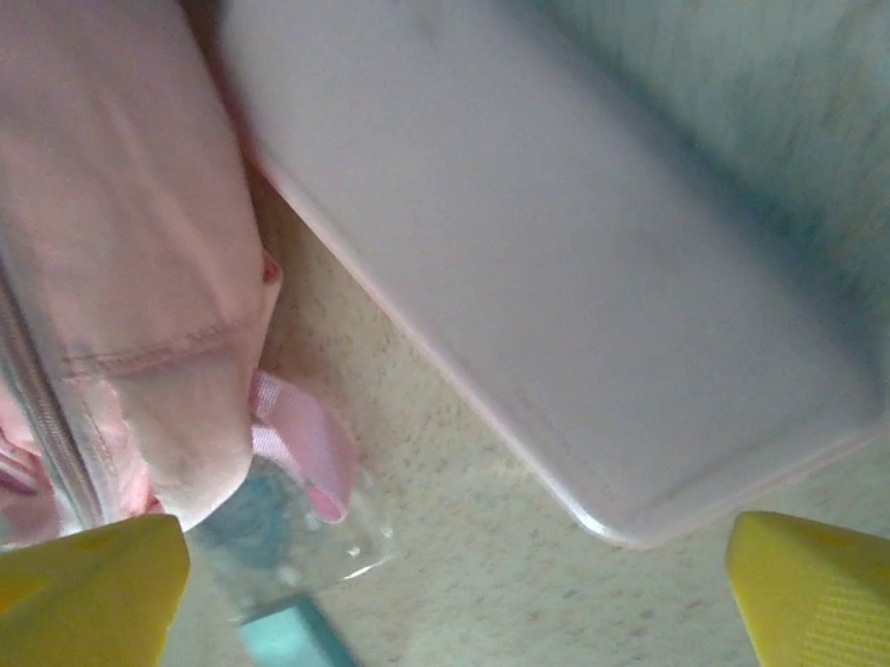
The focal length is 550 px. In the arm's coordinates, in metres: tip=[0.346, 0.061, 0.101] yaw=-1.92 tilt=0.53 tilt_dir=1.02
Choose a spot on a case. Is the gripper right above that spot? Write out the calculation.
Case: pixel (556, 264)
Going straight down, the gripper lands at: (581, 384)
Error right in the image ≈ -0.010 m
Error up in the image ≈ 0.033 m
Image right, in the arm's axes = (cos(yaw), sin(yaw)) = (cos(-1.92), sin(-1.92)) = (-0.342, -0.940)
Image up, in the arm's axes = (-sin(yaw), cos(yaw)) = (0.940, -0.342)
Move = error right × image right + error up × image up = -0.010 × (-0.342, -0.940) + 0.033 × (0.940, -0.342) = (0.034, -0.002) m
Target = tip + move = (0.346, 0.061) + (0.034, -0.002) = (0.380, 0.059) m
Length of the move = √(0.034² + (-0.002)²) = 0.034 m
Lined up (within 0.02 m)? 0.034 ≥ 0.02, so no
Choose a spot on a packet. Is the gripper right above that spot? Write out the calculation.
Packet: pixel (285, 549)
Going straight down, the gripper lands at: (581, 384)
Error right in the image ≈ -0.162 m
Error up in the image ≈ -0.147 m
Image right, in the arm's axes = (cos(yaw), sin(yaw)) = (cos(-1.92), sin(-1.92)) = (-0.342, -0.940)
Image up, in the arm's axes = (-sin(yaw), cos(yaw)) = (0.940, -0.342)
Move = error right × image right + error up × image up = -0.162 × (-0.342, -0.940) + (-0.147) × (0.940, -0.342) = (-0.083, 0.203) m
Target = tip + move = (0.346, 0.061) + (-0.083, 0.203) = (0.263, 0.264) m
Length of the move = √((-0.083)² + 0.203²) = 0.219 m
Lined up (within 0.02 m)? 0.219 ≥ 0.02, so no
